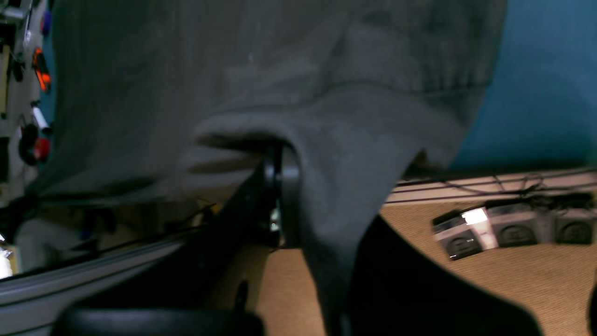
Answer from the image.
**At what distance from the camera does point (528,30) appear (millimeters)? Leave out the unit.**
112

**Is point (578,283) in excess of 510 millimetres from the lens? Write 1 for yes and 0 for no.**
1

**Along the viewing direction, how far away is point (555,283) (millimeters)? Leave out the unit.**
680

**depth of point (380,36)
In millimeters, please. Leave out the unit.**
131

